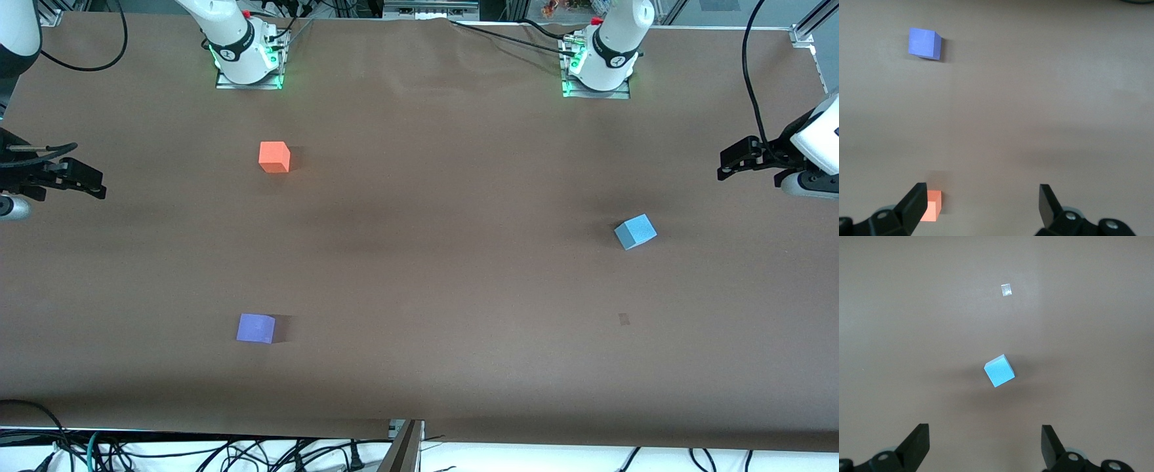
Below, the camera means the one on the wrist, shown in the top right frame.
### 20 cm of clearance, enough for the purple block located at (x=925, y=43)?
yes

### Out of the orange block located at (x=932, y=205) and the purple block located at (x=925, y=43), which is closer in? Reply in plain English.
Of the orange block located at (x=932, y=205) and the purple block located at (x=925, y=43), the shallower in depth is the purple block.

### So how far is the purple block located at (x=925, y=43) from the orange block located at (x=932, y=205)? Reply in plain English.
The Euclidean distance from the purple block located at (x=925, y=43) to the orange block located at (x=932, y=205) measures 43.3 cm.

